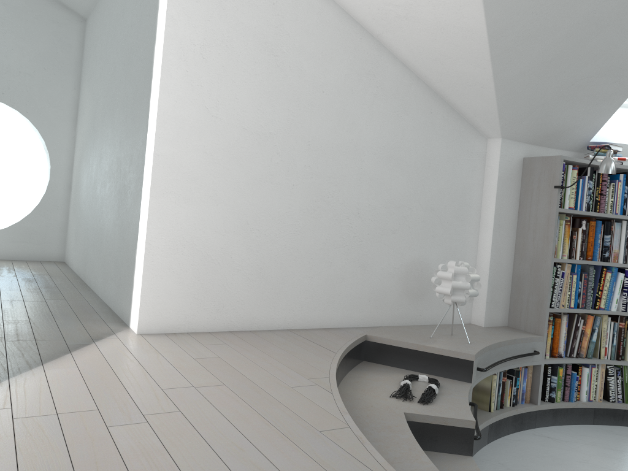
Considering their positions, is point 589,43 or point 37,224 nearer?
point 589,43

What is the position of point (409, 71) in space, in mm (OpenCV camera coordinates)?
(686, -1056, 3887)

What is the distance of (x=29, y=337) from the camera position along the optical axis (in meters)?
2.73

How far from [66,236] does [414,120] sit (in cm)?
401

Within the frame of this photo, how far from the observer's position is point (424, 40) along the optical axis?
350 centimetres

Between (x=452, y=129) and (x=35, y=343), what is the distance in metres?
3.10

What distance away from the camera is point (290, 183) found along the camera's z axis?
3.44 m

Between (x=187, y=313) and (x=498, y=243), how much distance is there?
2477 mm

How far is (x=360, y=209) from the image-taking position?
3.73 metres

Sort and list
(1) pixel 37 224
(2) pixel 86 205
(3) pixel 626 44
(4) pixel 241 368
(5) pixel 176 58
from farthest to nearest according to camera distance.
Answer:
(1) pixel 37 224
(2) pixel 86 205
(3) pixel 626 44
(5) pixel 176 58
(4) pixel 241 368

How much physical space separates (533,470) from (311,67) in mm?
2865

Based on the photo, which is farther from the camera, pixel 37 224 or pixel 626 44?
pixel 37 224

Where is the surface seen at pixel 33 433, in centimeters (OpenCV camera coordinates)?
(-85, 65, 165)

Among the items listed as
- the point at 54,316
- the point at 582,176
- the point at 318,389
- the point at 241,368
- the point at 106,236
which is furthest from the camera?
the point at 582,176

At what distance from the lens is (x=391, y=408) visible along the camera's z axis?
8.80ft

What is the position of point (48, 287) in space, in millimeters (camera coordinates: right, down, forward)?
(-2041, 529, 4183)

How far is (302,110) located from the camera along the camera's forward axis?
11.3 feet

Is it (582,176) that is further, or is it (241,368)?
(582,176)

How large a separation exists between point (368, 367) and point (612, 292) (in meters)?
2.22

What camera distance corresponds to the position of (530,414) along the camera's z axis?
159 inches

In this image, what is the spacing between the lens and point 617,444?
3890mm

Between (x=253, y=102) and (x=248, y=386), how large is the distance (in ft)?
5.67

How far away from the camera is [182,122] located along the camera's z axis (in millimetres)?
3066
